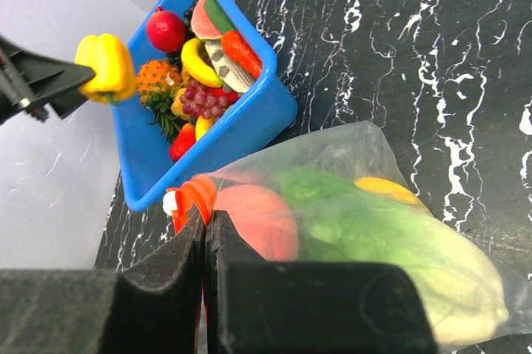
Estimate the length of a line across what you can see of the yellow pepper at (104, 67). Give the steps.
Real size: about 8.5 cm
Edges: (100, 35), (110, 103)
Size in pixels = sqrt((110 - 100)^2 + (103 - 35)^2) = 69 px
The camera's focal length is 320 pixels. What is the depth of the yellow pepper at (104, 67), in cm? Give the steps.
Distance = focal length * real size / size in pixels = 320 * 8.5 / 69 = 39.4 cm
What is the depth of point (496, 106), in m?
0.317
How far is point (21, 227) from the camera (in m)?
0.694
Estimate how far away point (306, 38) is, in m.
0.511
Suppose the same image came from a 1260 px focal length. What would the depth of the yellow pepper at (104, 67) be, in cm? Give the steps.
Distance = focal length * real size / size in pixels = 1260 * 8.5 / 69 = 155.2 cm
